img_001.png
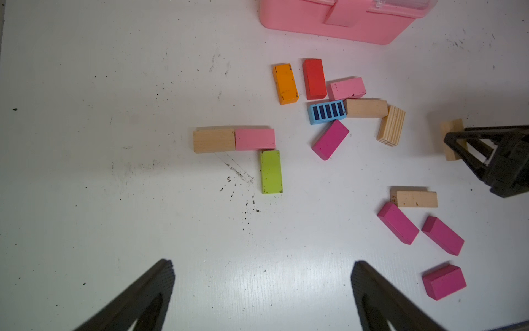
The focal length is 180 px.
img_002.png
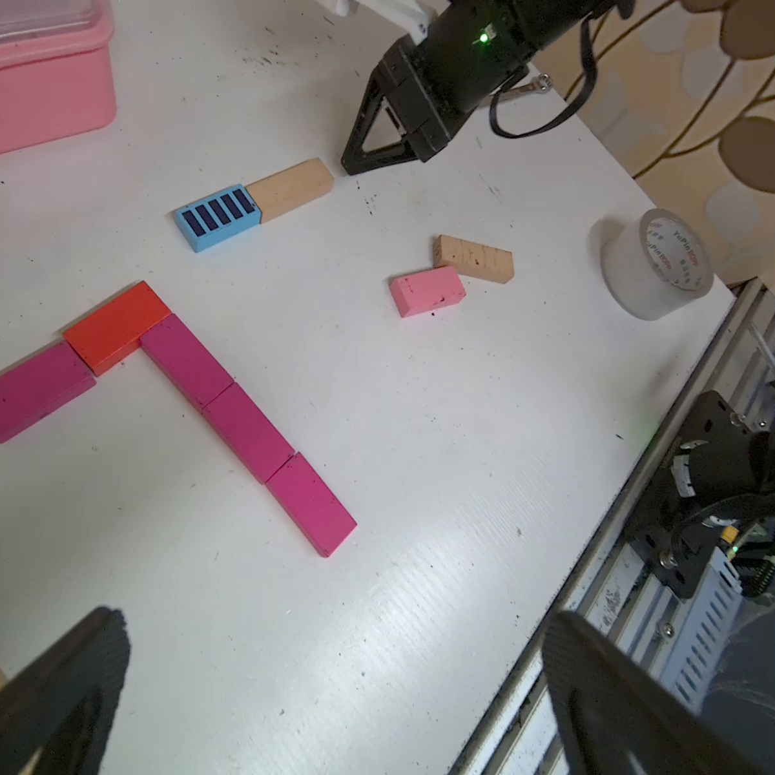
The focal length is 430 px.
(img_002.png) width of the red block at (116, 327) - 1.4 inches
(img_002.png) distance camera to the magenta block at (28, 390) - 9.8 inches
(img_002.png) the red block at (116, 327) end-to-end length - 2.3 inches
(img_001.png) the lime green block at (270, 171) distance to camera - 10.6 inches
